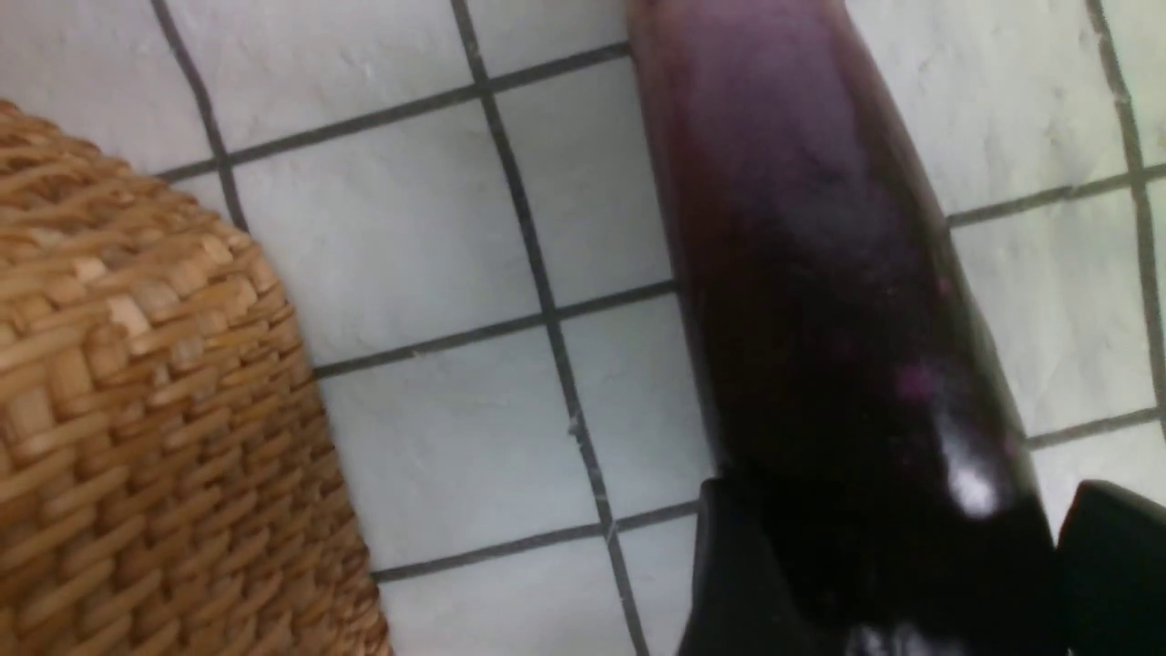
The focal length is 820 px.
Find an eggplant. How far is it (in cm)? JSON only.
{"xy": [864, 425], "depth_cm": 10.4}
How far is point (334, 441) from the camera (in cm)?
15.3
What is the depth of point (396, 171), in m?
0.15
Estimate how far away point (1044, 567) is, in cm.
10.5
